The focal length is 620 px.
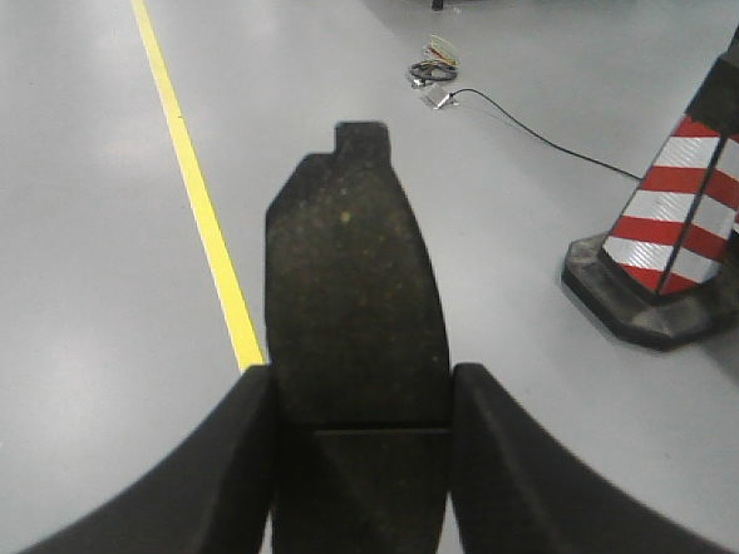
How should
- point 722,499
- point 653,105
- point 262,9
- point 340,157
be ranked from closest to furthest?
point 340,157
point 722,499
point 653,105
point 262,9

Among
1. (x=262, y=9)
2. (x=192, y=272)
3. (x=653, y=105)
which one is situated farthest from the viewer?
(x=262, y=9)

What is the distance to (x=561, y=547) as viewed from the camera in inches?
2.83

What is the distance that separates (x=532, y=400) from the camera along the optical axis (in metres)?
1.35

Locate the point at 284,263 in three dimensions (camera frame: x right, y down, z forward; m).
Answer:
(-0.017, -0.003, 0.124)

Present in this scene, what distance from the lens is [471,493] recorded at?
4.32 inches

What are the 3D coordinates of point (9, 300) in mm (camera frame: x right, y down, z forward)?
(-864, 55, 1491)

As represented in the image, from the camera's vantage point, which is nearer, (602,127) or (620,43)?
(602,127)

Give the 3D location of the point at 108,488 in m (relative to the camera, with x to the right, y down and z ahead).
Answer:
(-0.481, 0.389, 1.161)

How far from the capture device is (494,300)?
1.56m

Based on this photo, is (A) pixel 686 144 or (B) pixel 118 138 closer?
(A) pixel 686 144

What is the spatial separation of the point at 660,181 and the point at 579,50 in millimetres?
1588

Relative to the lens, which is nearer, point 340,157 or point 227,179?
point 340,157

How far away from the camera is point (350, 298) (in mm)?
121

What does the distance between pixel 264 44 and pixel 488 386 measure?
9.035 ft

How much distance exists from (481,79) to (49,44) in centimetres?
179.0

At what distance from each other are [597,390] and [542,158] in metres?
0.94

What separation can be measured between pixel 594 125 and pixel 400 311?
7.666 ft

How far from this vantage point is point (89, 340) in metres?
1.41

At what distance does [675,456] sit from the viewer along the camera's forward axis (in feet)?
4.16

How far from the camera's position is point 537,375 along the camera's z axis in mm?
1400

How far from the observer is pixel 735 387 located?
1.40 metres

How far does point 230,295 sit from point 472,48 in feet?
5.79
